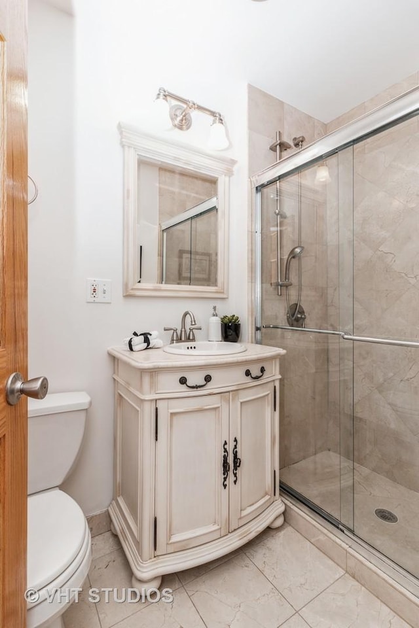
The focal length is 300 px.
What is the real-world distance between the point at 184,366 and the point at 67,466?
0.63 meters

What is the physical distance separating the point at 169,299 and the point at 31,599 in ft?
4.00

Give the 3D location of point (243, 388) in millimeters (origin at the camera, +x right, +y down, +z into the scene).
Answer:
(145, 319, 1282)

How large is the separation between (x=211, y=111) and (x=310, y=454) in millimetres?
2026

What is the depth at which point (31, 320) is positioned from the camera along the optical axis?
1290 mm

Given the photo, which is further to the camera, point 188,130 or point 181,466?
point 188,130

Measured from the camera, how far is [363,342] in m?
1.56

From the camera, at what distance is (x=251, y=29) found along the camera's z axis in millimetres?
1537

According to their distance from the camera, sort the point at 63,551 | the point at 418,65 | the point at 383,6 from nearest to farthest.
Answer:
the point at 63,551 → the point at 383,6 → the point at 418,65

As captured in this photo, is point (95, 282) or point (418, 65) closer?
point (95, 282)

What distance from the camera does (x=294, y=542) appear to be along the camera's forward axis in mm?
1379

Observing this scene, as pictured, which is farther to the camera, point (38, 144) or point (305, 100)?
point (305, 100)

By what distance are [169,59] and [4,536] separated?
6.94 ft

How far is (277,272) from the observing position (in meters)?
1.82

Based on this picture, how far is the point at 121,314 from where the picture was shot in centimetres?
150

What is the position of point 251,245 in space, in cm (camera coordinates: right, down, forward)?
(27, -43, 189)

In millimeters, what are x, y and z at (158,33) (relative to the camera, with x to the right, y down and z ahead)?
(-266, -1449, 1544)

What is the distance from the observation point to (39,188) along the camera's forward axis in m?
1.31

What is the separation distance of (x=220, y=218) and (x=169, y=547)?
1623mm

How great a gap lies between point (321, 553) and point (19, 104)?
187 cm

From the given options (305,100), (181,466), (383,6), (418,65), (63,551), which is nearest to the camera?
(63,551)

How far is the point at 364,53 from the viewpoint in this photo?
1683 mm

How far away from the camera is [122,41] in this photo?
58.9 inches
